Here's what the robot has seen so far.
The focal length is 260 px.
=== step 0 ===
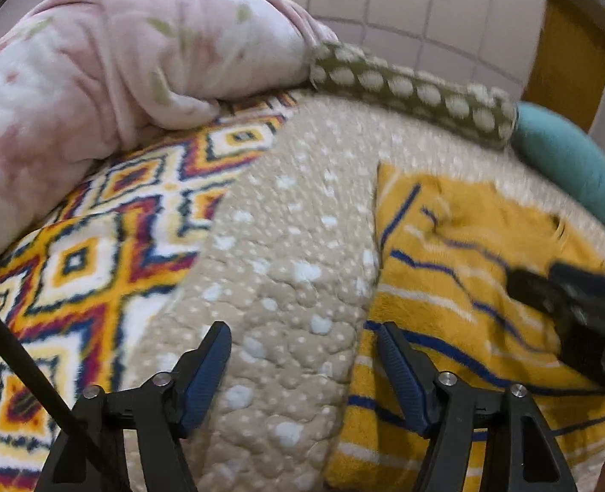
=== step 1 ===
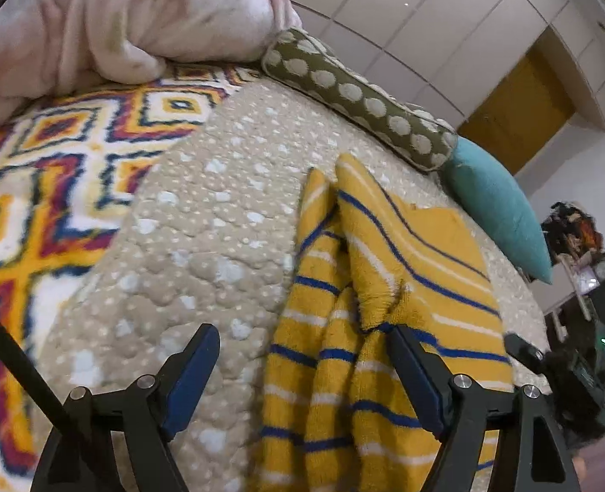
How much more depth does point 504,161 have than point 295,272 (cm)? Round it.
216
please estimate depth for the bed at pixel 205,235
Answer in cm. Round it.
16
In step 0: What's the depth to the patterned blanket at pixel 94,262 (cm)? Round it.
16
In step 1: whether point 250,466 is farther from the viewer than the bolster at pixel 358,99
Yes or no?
no
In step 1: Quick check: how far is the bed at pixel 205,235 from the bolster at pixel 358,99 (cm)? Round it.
39
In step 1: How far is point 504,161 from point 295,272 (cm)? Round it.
339
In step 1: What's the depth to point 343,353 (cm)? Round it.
11
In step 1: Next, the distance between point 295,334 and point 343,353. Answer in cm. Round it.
3
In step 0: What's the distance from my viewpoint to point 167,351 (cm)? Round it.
12
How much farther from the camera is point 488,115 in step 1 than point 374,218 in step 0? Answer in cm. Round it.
184
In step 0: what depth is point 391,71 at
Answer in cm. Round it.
37
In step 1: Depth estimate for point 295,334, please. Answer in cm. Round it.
13
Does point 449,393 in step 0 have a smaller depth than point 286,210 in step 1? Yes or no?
yes
